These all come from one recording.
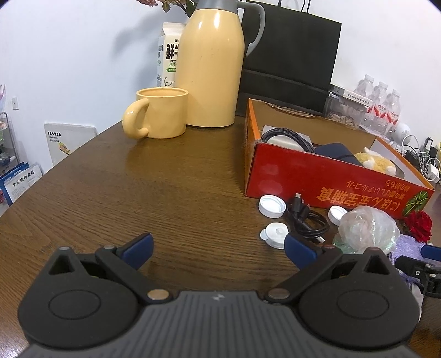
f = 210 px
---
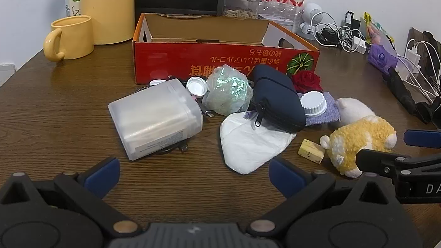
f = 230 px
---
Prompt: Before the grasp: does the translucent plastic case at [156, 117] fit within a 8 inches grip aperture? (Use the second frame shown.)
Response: yes

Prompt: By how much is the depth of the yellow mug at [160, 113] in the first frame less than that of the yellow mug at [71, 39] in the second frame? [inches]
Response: 4.2 inches

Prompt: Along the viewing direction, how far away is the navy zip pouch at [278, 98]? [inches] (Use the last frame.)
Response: 10.6 inches

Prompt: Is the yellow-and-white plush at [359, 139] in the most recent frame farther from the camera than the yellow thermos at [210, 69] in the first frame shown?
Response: no

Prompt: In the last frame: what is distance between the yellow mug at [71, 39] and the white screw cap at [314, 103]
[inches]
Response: 17.9 inches

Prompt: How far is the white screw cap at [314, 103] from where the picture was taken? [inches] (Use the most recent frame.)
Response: 11.5 inches

